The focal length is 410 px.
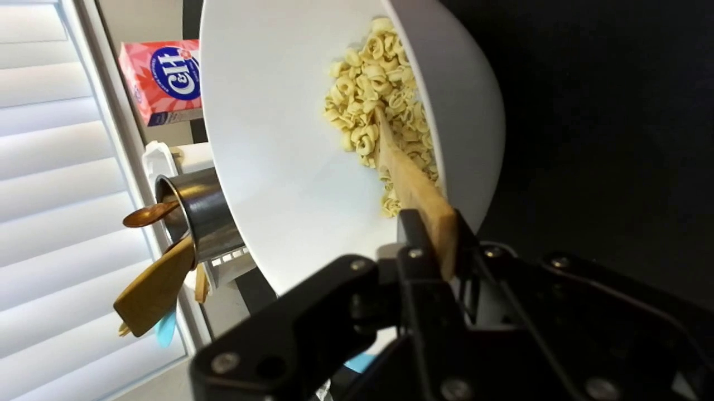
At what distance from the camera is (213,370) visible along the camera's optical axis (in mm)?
81

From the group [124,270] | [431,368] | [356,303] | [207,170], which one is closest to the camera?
[431,368]

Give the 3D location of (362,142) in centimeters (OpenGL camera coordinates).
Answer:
(0.3, 5.9, -41.3)

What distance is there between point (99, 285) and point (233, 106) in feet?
2.263

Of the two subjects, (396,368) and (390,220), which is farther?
(390,220)

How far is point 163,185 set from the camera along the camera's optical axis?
597 millimetres

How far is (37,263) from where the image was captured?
0.788 metres

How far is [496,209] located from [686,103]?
15.3 centimetres

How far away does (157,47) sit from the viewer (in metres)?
0.508

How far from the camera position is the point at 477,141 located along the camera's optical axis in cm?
21.5

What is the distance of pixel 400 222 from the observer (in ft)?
0.523

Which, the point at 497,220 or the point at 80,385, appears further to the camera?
the point at 80,385

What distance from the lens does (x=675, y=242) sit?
26.6 cm

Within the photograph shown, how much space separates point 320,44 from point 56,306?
78.6cm

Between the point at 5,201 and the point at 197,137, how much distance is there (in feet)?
1.182

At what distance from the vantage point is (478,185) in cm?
22.0

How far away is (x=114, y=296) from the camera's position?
867 mm

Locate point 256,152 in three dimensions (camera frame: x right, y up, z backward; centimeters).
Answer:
(-10.0, 4.7, -39.8)

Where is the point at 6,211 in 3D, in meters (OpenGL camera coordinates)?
(-0.657, -0.021, -0.763)

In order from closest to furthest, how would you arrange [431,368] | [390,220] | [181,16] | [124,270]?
1. [431,368]
2. [390,220]
3. [181,16]
4. [124,270]

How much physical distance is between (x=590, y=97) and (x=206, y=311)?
922 mm

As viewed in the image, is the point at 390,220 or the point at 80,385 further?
the point at 80,385

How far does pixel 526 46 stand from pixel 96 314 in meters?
0.928
